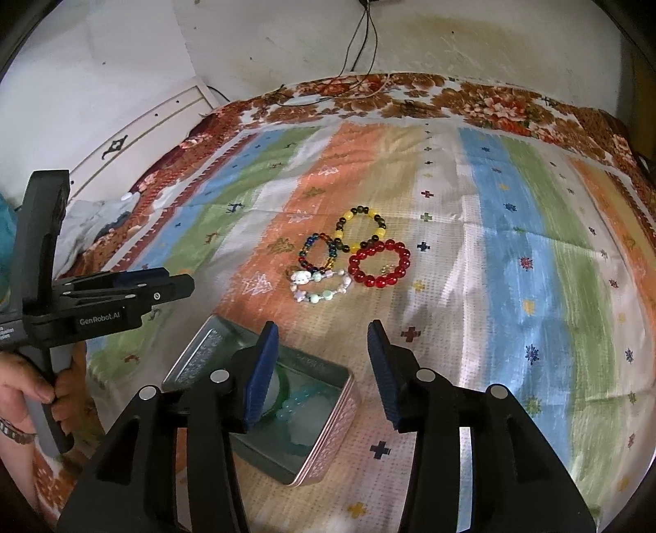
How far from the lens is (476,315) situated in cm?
22.8

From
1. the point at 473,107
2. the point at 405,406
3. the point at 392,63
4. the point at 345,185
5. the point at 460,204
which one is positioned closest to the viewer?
the point at 405,406

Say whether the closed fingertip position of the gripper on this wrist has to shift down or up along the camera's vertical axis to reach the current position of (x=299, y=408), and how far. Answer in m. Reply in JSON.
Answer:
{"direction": "down", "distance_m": 0.091}

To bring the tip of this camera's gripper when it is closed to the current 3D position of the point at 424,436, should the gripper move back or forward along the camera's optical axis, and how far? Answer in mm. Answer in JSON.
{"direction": "back", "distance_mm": 79}

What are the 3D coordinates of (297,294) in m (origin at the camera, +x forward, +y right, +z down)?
(0.285, -0.033, 0.030)

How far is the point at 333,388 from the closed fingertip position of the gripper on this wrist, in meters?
0.109

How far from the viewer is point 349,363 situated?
22.7 cm

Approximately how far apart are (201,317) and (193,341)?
0.338 feet

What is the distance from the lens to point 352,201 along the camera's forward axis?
15.25 inches

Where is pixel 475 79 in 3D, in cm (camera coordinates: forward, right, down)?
(63.1, 56.9, -72.4)

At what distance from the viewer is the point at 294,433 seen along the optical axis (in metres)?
0.188

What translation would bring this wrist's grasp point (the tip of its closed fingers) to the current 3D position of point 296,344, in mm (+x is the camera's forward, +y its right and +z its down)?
(123, -33, 42)

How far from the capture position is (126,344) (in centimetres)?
27.9

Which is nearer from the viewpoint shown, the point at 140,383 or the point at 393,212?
the point at 140,383

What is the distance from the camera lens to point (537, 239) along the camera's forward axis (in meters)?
0.264

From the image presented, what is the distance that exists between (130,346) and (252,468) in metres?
0.257

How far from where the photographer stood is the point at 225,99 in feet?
3.416

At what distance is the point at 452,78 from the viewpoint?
25.56 inches

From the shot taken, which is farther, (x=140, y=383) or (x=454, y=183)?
(x=454, y=183)

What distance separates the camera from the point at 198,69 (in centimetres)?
89.0

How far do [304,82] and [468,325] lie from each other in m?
1.126

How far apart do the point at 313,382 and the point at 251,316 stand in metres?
0.111

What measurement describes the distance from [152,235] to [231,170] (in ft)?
0.841

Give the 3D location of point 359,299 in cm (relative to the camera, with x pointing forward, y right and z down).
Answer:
(27.5, 3.5, 3.4)

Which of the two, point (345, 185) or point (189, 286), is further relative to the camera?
point (345, 185)

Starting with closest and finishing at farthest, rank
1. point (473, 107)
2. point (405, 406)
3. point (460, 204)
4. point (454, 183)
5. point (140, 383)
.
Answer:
point (405, 406), point (140, 383), point (460, 204), point (454, 183), point (473, 107)

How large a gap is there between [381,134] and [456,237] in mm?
374
